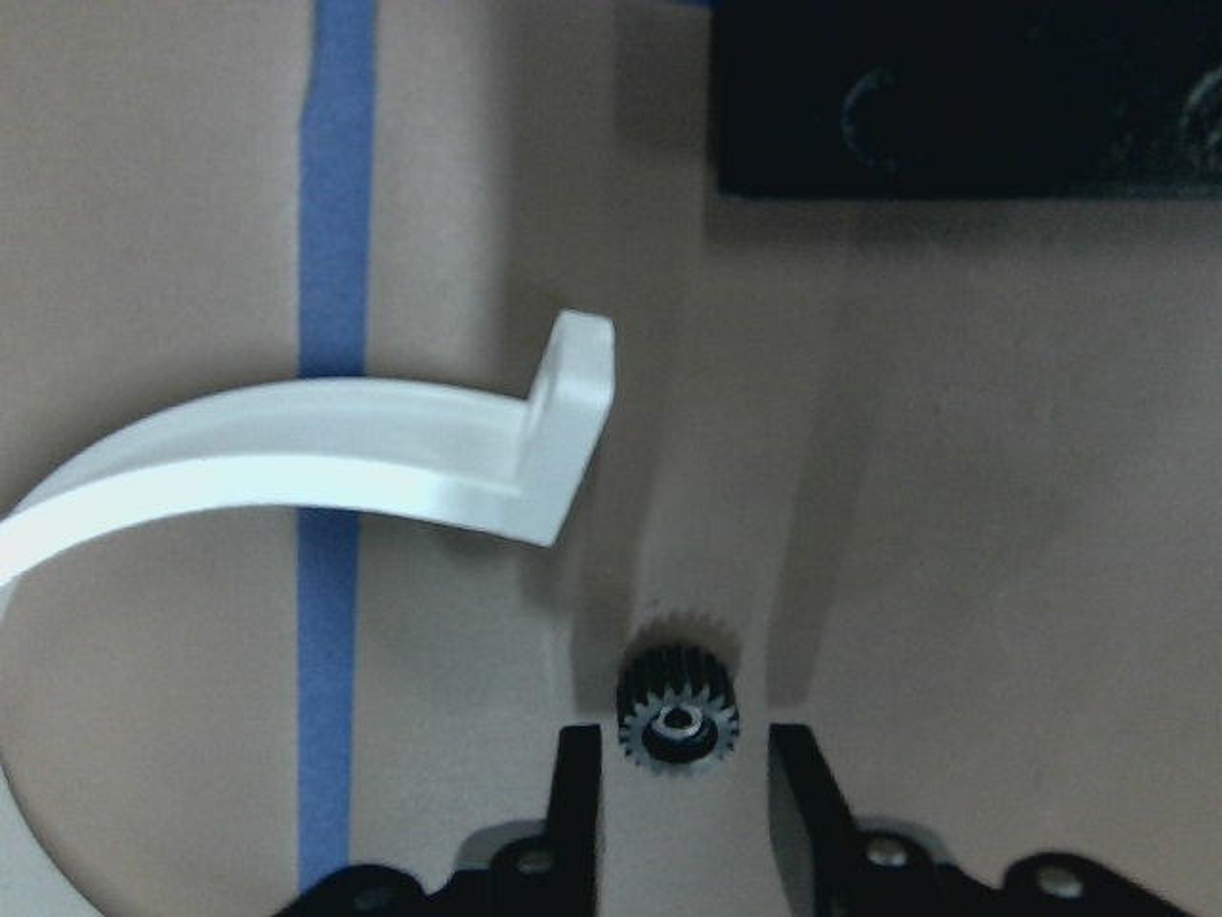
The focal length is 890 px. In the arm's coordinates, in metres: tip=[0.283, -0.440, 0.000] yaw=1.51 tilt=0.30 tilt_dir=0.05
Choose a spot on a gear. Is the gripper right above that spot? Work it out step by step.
Gear: pixel (676, 705)
Spot straight below the gripper: (684, 779)
Error right in the image ≈ -0.001 m
Error up in the image ≈ 0.015 m
Image right, in the arm's axes = (cos(yaw), sin(yaw)) = (cos(1.51), sin(1.51)) = (0.061, 0.998)
Image up, in the arm's axes = (-sin(yaw), cos(yaw)) = (-0.998, 0.061)
Move = error right × image right + error up × image up = -0.001 × (0.061, 0.998) + 0.015 × (-0.998, 0.061) = (-0.015, 0.000) m
New position = tip + move = (0.283, -0.440) + (-0.015, 0.000) = (0.268, -0.440) m
Length of the move = √((-0.015)² + 0.000²) = 0.015 m
Lined up (within 0.02 m)? 0.015 < 0.02, so yes
